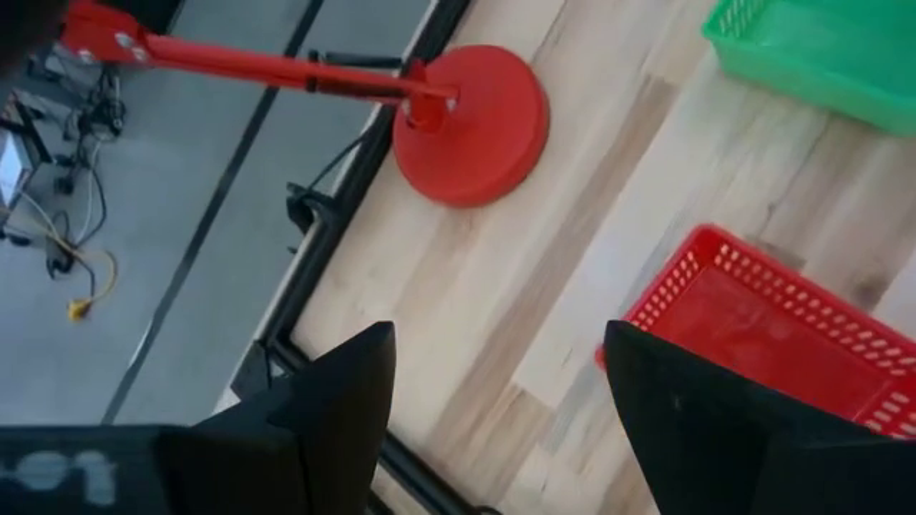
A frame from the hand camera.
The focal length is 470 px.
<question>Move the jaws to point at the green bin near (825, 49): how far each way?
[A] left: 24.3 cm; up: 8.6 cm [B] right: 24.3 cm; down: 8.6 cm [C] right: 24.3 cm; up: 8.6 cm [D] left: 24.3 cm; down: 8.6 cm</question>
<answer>[C]</answer>
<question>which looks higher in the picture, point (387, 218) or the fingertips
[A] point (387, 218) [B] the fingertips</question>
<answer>[A]</answer>
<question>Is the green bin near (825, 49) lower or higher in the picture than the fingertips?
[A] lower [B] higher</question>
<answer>[B]</answer>
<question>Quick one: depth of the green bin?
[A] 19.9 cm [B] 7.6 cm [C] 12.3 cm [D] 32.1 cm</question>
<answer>[D]</answer>
